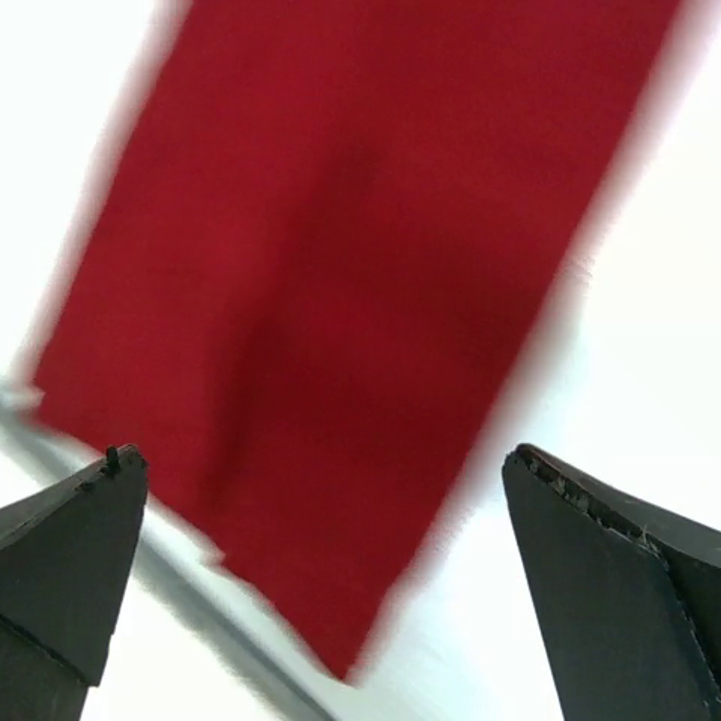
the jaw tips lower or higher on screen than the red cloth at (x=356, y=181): lower
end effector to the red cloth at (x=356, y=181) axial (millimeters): 152
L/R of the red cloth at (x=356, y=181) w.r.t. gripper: right
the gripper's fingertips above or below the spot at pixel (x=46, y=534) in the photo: above
